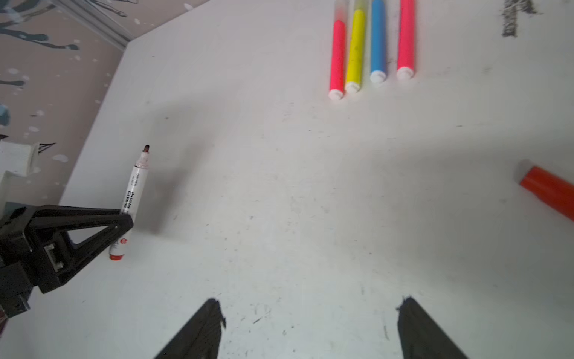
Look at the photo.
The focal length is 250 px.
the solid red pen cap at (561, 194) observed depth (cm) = 14.1
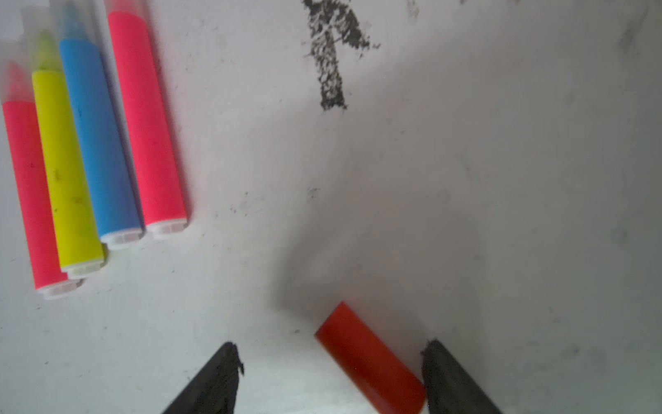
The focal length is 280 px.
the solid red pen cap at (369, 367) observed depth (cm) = 10.0
